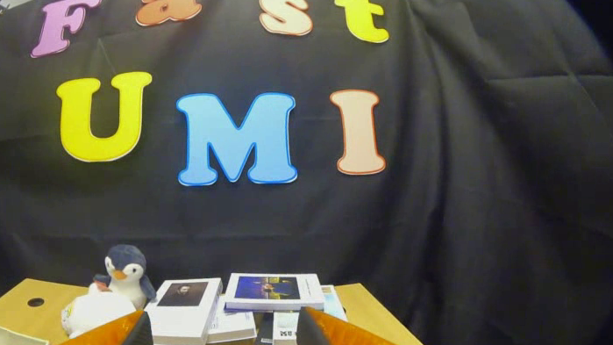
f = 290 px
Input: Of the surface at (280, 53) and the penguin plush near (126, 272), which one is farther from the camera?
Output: The surface at (280, 53).
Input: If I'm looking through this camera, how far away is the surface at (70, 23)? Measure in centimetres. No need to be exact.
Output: 65cm.
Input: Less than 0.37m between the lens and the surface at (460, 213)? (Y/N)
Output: N.
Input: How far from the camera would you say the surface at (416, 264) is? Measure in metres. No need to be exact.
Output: 0.89m.
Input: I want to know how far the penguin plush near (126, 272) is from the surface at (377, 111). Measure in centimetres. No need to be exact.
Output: 90cm.
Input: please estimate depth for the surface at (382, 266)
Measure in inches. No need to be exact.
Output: 37in.
